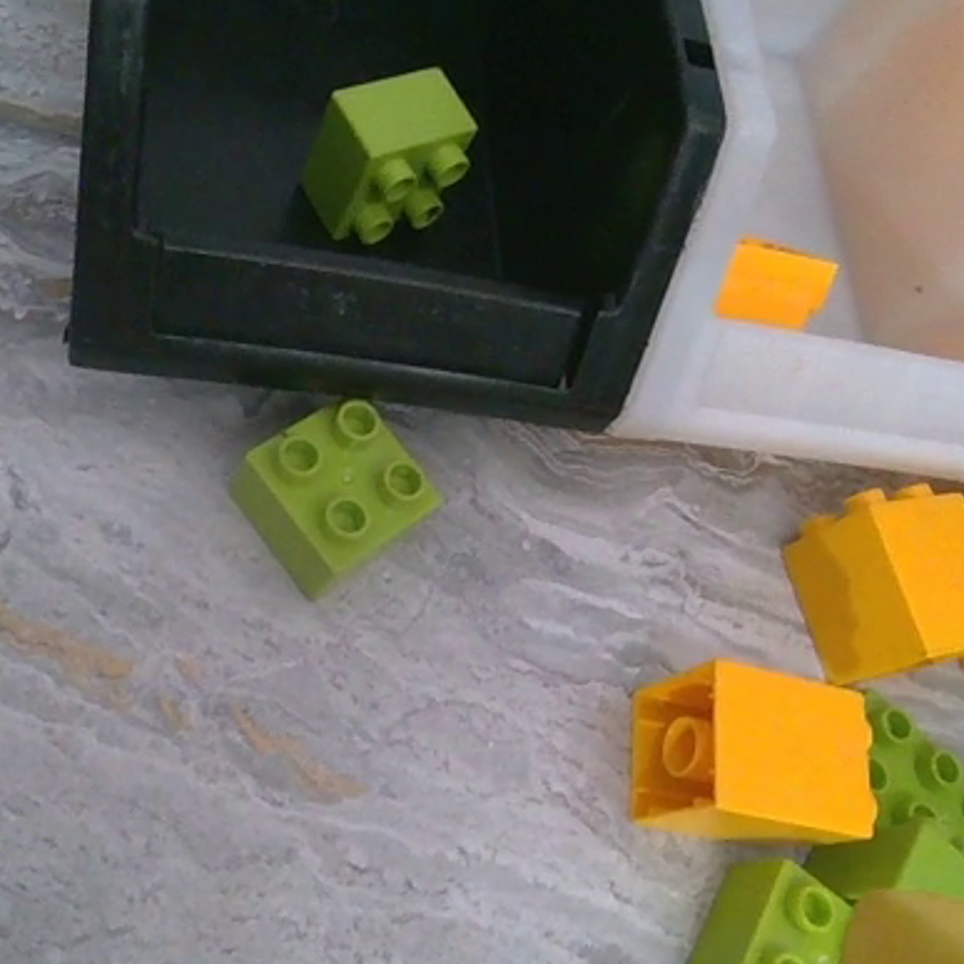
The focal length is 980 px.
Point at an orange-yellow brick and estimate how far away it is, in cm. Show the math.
Location: (743, 753)
Endpoints: (752, 839), (757, 669)
Size in pixels = sqrt((757 - 752)**2 + (839 - 669)**2) = 170 px
Physical size ~ 3.6 cm
Distance from the camera = focal length * physical size / size in pixels = 980 * 3.6 / 170 = 20.8 cm
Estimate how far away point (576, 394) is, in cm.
21.3
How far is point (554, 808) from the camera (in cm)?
21.7
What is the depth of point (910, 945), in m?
0.08
